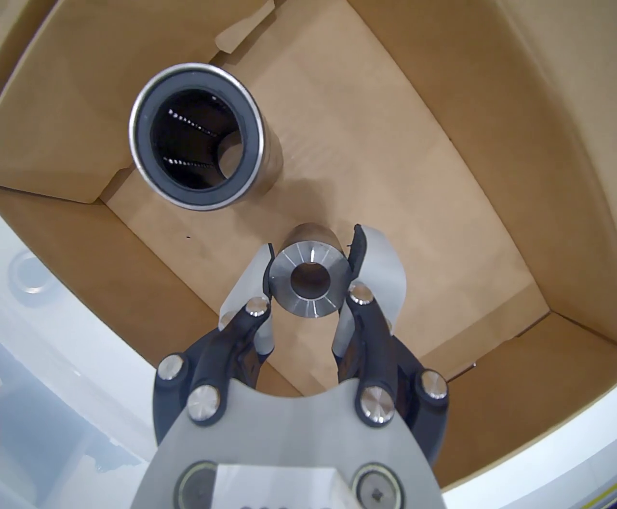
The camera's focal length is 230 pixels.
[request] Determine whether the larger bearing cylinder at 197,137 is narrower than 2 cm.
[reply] no
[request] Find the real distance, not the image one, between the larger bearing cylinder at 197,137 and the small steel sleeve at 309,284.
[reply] about 8.9 cm
